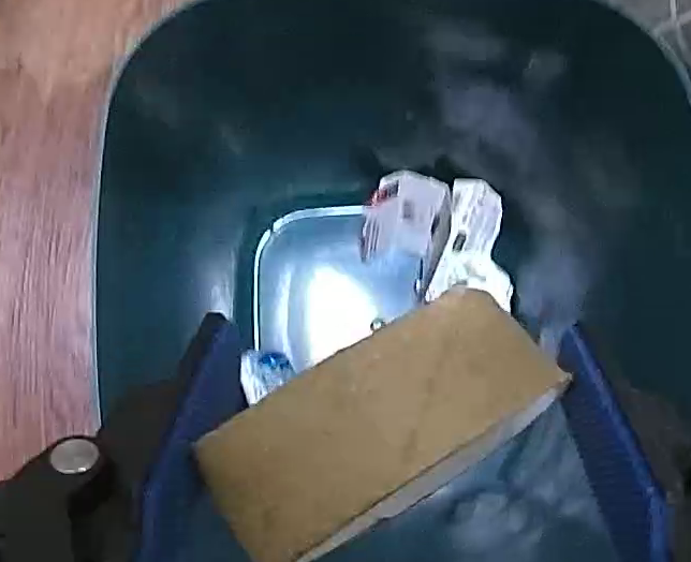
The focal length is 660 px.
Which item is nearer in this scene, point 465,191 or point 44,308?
point 465,191

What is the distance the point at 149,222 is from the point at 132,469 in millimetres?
205

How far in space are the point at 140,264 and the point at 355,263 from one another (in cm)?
24.7

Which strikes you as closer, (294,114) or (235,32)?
(235,32)

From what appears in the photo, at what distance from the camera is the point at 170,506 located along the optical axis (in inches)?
3.28

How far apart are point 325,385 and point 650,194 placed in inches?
8.90

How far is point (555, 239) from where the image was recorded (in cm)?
40.4

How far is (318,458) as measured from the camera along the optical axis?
8.8 centimetres

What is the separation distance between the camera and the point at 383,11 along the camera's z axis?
0.798 ft

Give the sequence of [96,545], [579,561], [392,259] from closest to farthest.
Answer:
[96,545] < [579,561] < [392,259]

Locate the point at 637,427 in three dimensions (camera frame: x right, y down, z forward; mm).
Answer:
(40, 22, 85)

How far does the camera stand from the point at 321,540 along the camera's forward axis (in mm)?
82

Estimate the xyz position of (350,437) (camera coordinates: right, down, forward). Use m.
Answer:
(0.000, 0.021, 0.089)

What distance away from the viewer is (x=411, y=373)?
93 mm

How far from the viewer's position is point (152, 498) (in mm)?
78

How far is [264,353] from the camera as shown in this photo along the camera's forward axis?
1.484 ft

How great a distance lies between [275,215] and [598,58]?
0.283 metres

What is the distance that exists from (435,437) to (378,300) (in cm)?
39.7

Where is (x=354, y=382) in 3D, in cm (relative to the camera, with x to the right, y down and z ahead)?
(0.1, 1.4, 9.3)

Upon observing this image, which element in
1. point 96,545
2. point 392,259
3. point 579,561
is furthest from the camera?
point 392,259

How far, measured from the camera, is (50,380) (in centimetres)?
48.6

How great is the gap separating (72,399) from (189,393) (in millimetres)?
440

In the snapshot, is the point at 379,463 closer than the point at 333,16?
Yes
